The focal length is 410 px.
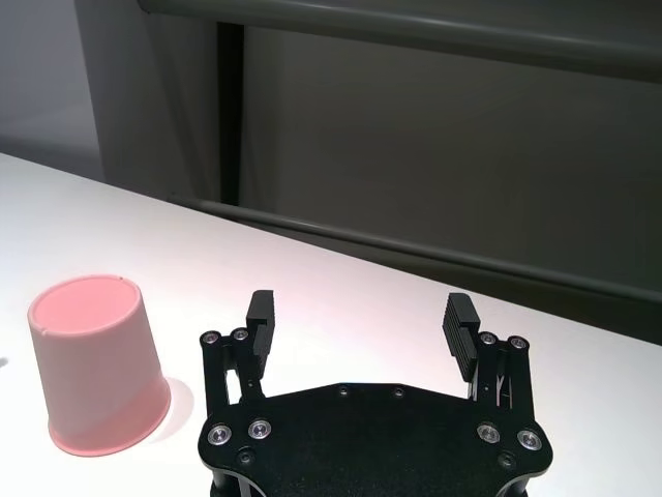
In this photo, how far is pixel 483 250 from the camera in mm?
882

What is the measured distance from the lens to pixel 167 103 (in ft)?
2.42

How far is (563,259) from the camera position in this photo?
0.84 metres

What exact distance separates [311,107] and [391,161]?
201 mm

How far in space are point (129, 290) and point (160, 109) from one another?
605 mm

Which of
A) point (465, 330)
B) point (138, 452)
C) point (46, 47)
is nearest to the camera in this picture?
point (465, 330)

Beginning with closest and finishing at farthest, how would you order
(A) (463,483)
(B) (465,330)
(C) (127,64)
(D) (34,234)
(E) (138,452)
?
(A) (463,483)
(B) (465,330)
(E) (138,452)
(D) (34,234)
(C) (127,64)

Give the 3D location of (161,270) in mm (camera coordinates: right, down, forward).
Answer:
(-164, 17, 390)

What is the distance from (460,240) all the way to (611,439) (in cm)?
61.3

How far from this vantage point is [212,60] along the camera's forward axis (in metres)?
0.85

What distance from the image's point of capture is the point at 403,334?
366 millimetres

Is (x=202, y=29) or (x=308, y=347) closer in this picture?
(x=308, y=347)

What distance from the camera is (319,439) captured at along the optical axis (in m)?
0.10

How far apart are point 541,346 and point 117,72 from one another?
0.67 m

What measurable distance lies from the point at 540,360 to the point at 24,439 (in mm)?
386

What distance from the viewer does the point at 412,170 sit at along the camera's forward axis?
846 millimetres

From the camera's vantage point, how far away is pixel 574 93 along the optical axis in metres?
0.70

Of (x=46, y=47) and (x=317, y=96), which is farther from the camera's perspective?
(x=317, y=96)

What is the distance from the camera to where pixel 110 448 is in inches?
9.01

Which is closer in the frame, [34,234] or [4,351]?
[4,351]

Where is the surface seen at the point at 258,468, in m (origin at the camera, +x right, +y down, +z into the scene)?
(-0.018, 0.052, 0.097)

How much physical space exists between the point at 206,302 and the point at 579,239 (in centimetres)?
76.0

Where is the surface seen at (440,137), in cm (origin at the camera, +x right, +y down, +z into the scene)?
(20.9, -22.7, 79.7)
